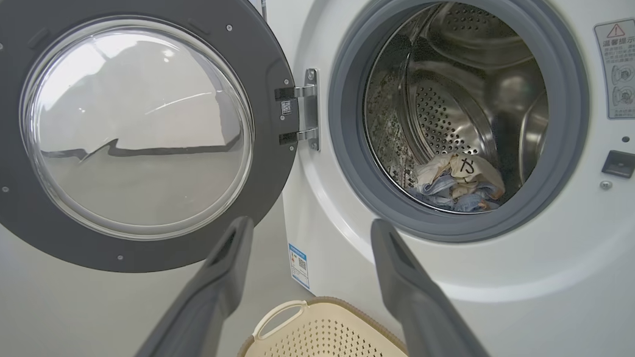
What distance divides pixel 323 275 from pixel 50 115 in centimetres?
52.1

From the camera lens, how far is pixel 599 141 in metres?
0.265

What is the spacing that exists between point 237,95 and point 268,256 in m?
0.548

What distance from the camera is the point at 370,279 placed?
51.9cm

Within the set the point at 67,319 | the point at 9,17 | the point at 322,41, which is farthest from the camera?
the point at 67,319

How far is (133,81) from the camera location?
1.104 feet

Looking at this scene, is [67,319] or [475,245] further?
[67,319]

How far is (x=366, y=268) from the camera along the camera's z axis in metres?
0.518

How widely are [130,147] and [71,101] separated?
0.253ft

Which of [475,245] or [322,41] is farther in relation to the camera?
[322,41]

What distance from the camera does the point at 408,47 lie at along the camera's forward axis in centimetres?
62.1

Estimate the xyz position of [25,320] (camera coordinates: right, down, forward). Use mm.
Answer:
(-665, 323, 613)

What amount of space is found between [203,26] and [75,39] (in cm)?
14.5

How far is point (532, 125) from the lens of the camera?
0.593m

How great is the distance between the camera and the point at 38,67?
307mm

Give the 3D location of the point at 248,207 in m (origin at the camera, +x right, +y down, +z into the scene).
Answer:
(-0.114, 0.050, 0.493)

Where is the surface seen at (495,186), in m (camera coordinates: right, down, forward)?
(0.307, 0.014, 0.521)

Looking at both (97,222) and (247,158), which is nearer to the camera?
(97,222)

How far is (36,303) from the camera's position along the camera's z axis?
65.7 cm

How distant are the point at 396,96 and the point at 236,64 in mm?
403

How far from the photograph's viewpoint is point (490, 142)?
0.651 m

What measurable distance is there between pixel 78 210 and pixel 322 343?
1.499 feet

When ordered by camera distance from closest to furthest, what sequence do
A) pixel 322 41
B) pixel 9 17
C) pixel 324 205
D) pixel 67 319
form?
pixel 9 17 → pixel 322 41 → pixel 324 205 → pixel 67 319
